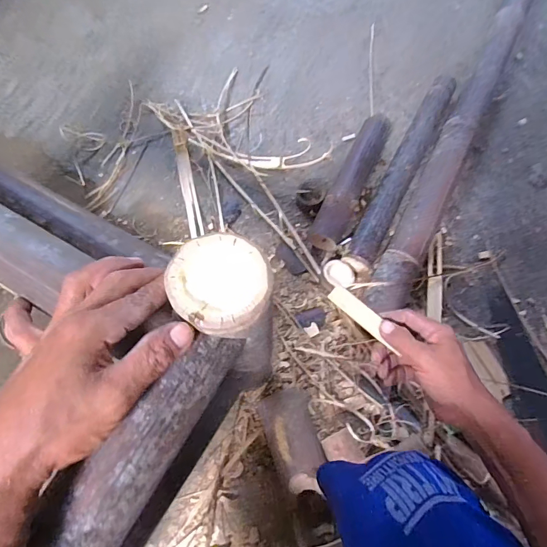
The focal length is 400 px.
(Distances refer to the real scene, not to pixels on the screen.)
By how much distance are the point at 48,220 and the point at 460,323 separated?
0.66 metres

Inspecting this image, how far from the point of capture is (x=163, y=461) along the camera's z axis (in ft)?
0.92

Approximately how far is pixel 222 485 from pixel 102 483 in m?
0.42

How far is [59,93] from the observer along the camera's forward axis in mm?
902

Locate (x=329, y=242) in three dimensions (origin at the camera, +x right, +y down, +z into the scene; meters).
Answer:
(0.107, -0.058, 0.749)

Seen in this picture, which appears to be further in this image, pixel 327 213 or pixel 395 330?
pixel 327 213

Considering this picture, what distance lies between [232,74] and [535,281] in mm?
768

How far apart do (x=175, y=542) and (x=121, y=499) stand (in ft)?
1.40

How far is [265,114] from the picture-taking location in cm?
87.3

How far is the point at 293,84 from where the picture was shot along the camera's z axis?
2.936ft

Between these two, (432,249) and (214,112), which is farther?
(214,112)

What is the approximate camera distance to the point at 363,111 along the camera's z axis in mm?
872

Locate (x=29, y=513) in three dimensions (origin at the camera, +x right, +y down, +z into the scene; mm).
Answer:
(-133, 131, 224)

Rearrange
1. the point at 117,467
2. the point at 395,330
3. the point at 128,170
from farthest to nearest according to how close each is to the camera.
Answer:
the point at 128,170
the point at 395,330
the point at 117,467

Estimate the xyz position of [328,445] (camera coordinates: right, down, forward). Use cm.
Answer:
(8.5, 26.1, 59.8)

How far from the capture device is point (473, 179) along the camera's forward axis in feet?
2.62

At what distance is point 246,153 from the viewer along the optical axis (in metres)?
0.83

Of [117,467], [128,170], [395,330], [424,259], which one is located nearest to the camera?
[117,467]

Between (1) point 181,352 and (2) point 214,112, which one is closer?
(1) point 181,352

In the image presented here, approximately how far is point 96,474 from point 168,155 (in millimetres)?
698

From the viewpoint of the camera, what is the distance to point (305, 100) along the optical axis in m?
0.88

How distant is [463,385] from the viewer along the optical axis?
388mm

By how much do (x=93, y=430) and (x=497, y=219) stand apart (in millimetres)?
791
